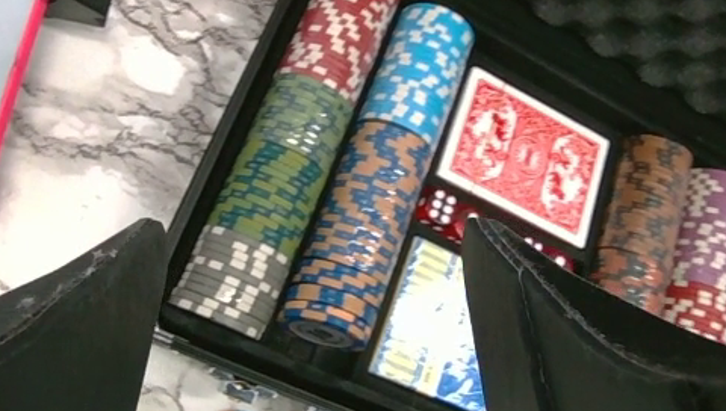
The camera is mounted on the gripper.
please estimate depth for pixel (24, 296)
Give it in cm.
9.7 centimetres.

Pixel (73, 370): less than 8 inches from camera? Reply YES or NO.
YES.

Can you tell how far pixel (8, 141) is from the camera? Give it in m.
0.276 metres.

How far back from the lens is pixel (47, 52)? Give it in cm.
28.7 centimetres.

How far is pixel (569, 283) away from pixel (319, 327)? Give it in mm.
181 millimetres.

